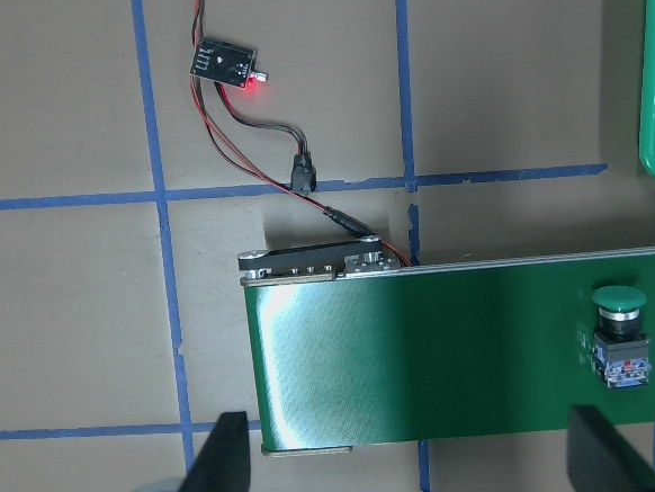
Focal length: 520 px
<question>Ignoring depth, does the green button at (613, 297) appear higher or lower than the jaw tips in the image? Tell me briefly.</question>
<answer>In the image, the green button at (613, 297) appears higher than the jaw tips.</answer>
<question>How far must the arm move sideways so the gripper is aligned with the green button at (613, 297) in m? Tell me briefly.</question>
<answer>0.19 m right, approximately.</answer>
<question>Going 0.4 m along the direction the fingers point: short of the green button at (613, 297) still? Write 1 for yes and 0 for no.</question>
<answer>0</answer>
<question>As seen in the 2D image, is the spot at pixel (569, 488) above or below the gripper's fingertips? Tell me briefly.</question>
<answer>The spot at pixel (569, 488) appears below the gripper's fingertips in the 2D image.</answer>
